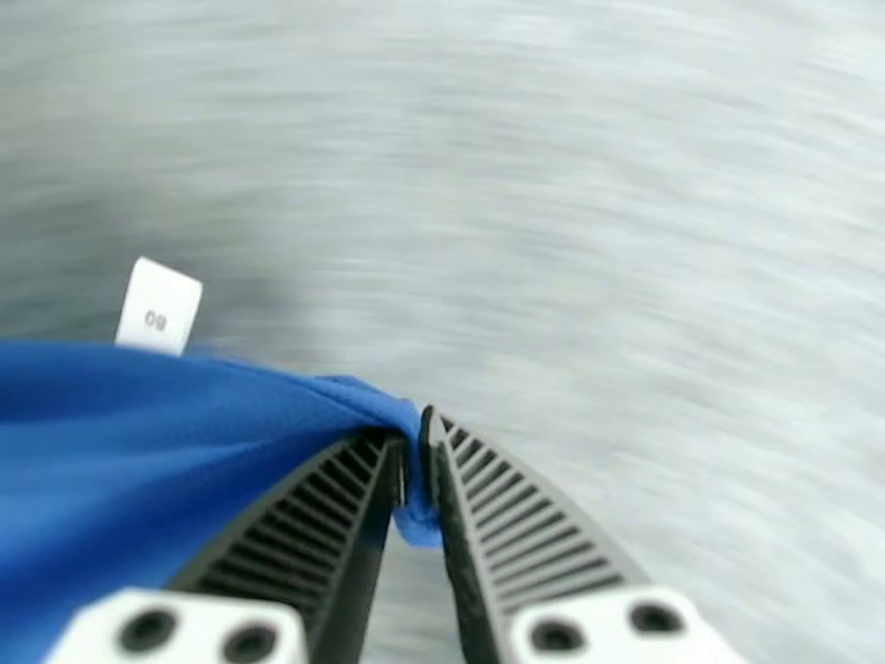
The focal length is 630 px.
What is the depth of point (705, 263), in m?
0.16
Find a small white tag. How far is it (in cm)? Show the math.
Location: (158, 307)
Opposite edges: (125, 299), (195, 316)
Size in pixels = sqrt((195 - 125)^2 + (316 - 299)^2) = 72 px
Actual size: about 1.6 cm
Depth = focal length * actual size / size in pixels = 630 * 1.6 / 72 = 14.0 cm
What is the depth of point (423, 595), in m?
0.16
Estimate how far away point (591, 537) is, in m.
0.09
